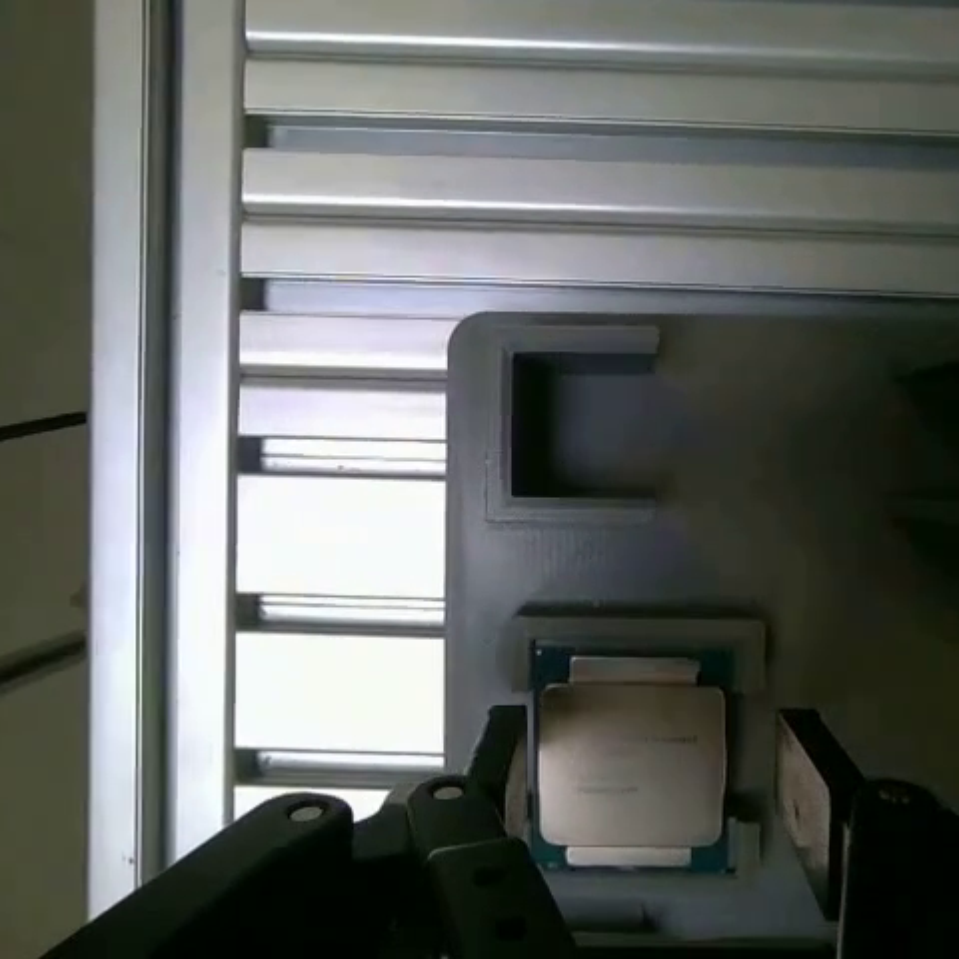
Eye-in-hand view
Looking at the small square silver-topped cpu near x=628, y=754, how wide is it, in inches?
1.7 inches

Tell me how far into the scene the small square silver-topped cpu near x=628, y=754 sits, measured from the camera. Give it in inches.
7.0 inches

